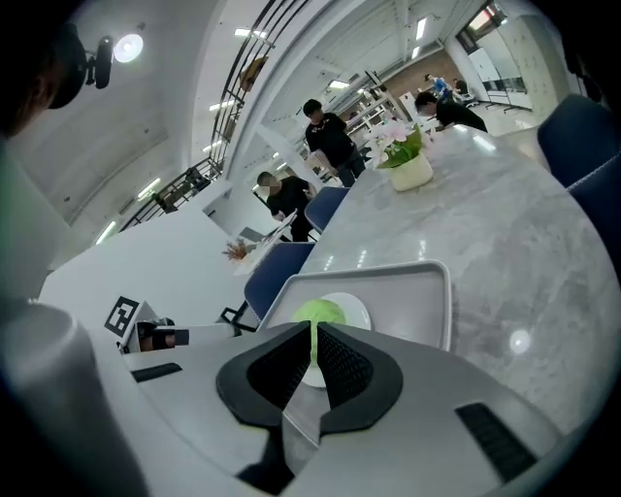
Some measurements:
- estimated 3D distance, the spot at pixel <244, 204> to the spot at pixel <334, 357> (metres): 5.510
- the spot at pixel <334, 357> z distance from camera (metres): 0.083
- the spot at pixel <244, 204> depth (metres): 4.731
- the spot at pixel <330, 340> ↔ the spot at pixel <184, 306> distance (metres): 2.920
